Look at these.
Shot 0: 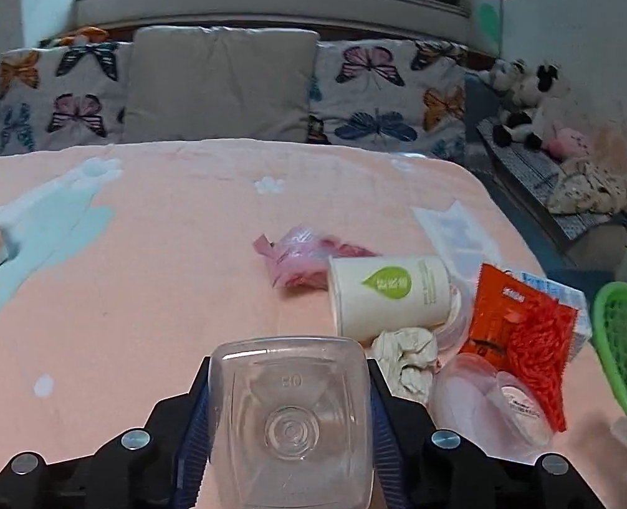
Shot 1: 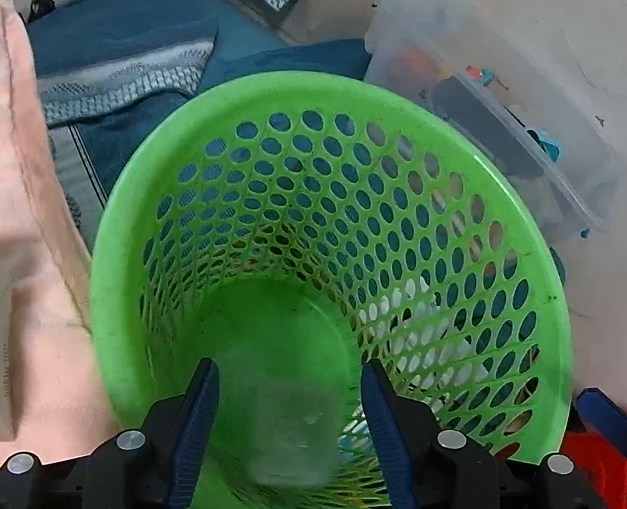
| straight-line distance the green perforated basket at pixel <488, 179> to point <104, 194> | 46.5 centimeters |
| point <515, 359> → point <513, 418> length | 4.4 centimeters |
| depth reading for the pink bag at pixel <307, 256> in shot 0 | 32.2 centimeters |
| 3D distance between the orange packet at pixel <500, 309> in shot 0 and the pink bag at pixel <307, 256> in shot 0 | 16.6 centimeters |
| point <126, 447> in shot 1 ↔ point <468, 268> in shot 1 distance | 26.6 centimeters |
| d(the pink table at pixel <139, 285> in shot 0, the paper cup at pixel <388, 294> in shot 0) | 22.0 centimeters |
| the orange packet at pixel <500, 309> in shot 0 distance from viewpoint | 28.0 centimeters |
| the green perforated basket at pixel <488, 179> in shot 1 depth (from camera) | 24.4 centimeters |
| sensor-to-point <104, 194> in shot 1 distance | 46.8 centimeters |
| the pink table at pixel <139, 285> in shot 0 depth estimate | 32.3 centimeters |
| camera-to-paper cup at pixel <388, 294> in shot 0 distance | 25.1 centimeters |
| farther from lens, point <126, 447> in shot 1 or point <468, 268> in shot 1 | Point <468, 268> in shot 1 |
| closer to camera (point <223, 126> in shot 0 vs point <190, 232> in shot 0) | Point <190, 232> in shot 0 |
